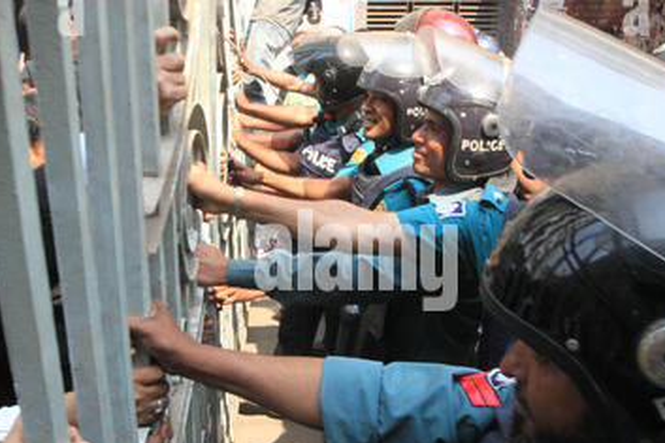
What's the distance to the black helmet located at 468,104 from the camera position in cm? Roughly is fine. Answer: Roughly 283 centimeters from the viewpoint.
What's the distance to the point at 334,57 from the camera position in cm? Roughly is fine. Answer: Roughly 372 centimeters from the viewpoint.
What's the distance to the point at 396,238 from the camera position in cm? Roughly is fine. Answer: Roughly 268 centimeters from the viewpoint.
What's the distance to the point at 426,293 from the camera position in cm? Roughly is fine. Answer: Roughly 271 centimeters from the viewpoint.
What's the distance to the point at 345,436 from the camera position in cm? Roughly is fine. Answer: Roughly 202 centimeters from the viewpoint.
